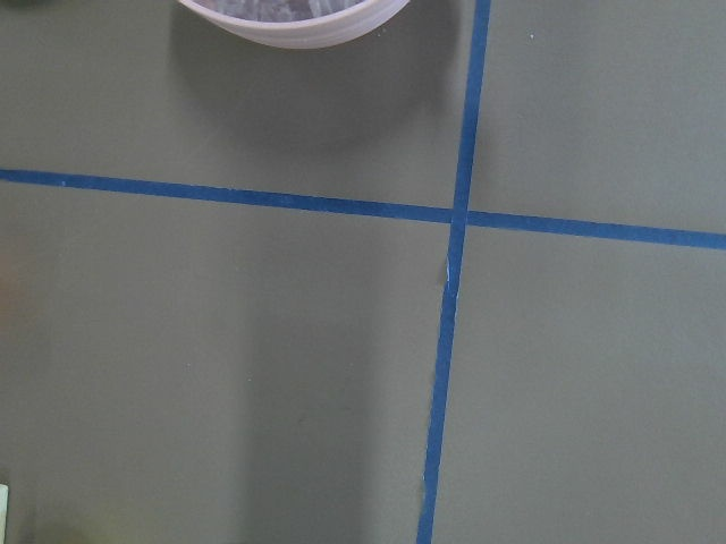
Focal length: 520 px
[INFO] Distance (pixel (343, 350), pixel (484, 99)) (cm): 19.6
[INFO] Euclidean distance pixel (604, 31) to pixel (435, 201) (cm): 15.7
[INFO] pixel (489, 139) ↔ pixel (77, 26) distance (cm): 31.1
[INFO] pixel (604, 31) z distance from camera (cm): 34.5
